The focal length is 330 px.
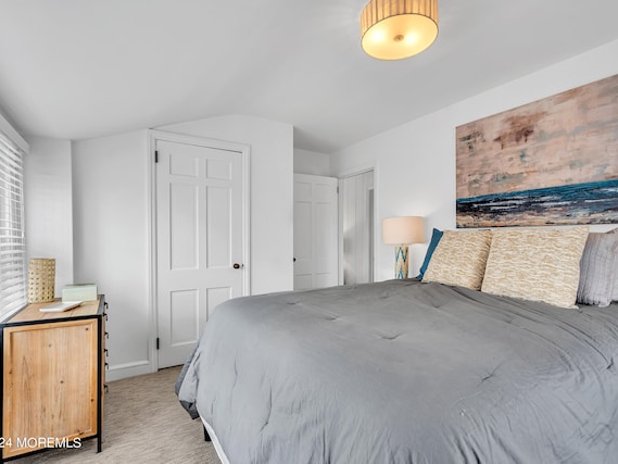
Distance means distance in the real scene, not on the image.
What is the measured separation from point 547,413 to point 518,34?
210cm

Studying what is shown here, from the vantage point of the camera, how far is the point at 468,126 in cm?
280

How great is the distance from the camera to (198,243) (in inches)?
126

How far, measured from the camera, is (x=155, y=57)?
1.76 m

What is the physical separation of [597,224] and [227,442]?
244 cm

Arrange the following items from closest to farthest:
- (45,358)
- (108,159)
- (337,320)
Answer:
(337,320)
(45,358)
(108,159)

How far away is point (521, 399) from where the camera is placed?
81 centimetres

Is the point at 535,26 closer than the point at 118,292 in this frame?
Yes

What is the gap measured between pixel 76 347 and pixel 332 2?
7.41 ft

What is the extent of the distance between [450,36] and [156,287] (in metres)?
2.97

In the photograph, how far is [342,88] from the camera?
2.67m

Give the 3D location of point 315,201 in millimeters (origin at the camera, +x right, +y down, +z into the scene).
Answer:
(95, -409, 4421)

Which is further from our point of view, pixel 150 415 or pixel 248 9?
pixel 150 415

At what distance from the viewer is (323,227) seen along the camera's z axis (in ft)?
14.8

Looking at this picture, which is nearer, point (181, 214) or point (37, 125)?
point (37, 125)

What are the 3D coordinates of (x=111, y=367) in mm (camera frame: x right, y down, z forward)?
(-1654, 1140, 2816)

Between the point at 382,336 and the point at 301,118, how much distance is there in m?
2.77

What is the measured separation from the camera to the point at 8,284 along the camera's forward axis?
7.03 feet

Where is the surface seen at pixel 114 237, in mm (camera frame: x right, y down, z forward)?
(-1648, 47, 2851)

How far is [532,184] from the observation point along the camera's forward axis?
7.75 feet

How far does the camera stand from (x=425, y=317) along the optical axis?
4.62ft

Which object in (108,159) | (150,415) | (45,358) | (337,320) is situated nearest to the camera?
(337,320)

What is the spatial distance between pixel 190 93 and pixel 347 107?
139cm
